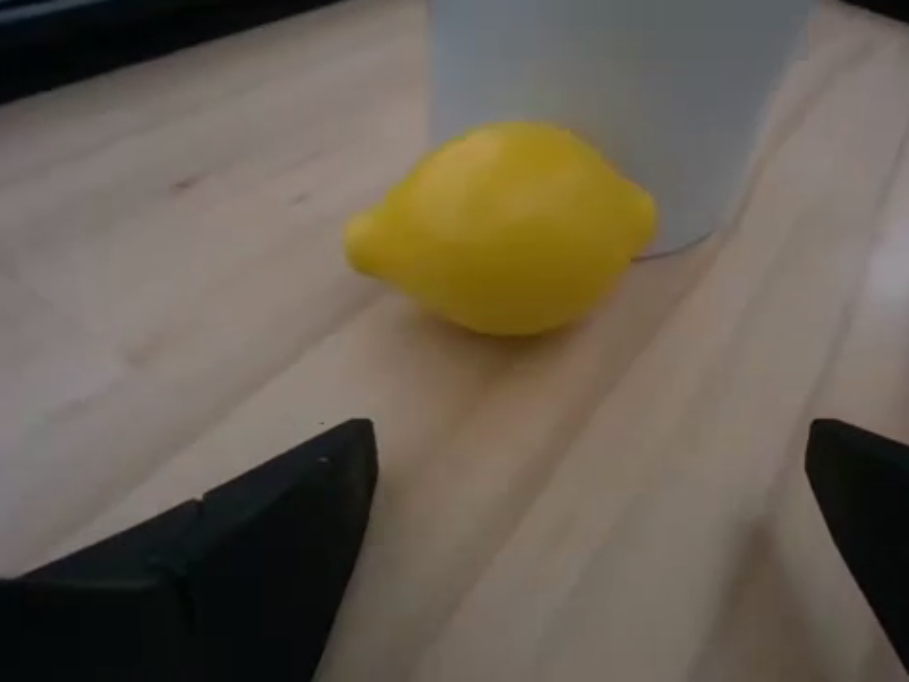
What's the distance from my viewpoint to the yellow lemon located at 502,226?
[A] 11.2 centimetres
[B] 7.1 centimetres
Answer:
[A]
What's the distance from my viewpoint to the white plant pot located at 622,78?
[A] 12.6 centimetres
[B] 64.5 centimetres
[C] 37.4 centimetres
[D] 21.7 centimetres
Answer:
[A]
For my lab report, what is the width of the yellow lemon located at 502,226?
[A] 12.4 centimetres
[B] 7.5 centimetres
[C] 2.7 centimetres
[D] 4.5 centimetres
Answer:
[D]
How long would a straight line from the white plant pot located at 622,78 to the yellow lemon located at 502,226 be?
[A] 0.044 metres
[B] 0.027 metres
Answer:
[A]
